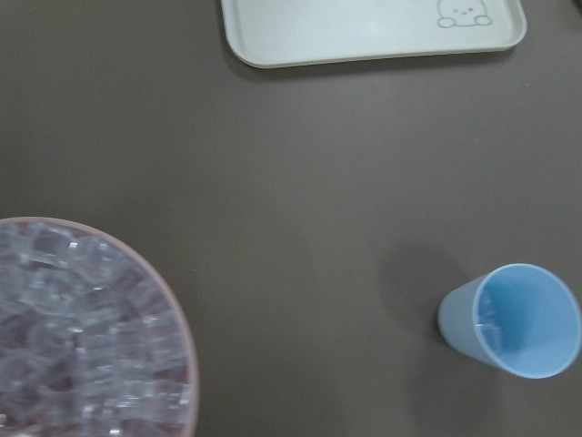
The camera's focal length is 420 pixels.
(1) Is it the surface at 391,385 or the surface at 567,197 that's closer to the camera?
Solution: The surface at 391,385.
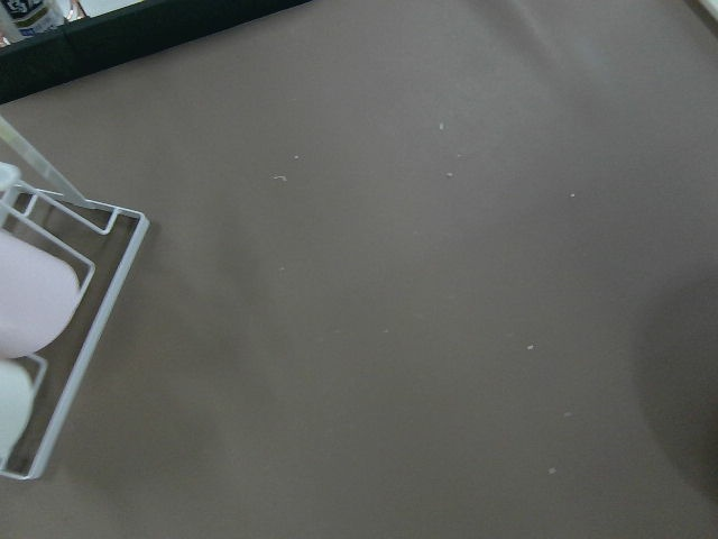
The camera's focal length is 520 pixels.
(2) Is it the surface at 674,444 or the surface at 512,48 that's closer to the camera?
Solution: The surface at 674,444.
